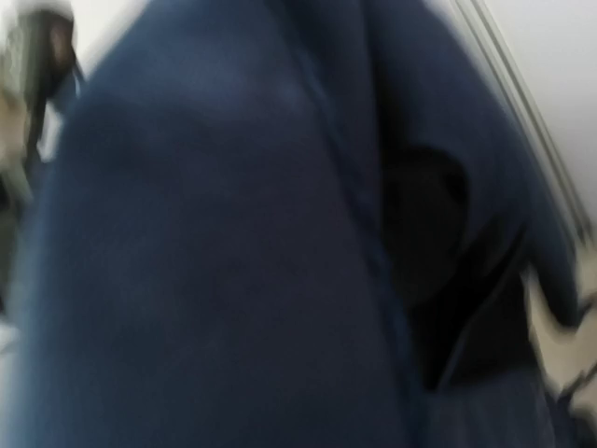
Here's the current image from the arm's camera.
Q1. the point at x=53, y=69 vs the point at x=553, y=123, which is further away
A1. point at x=553, y=123

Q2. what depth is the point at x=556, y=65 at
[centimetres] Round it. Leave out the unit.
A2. 55

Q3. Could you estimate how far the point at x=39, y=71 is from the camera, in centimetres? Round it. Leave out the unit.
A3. 18

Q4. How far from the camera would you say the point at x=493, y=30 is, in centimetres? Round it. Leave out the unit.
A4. 61

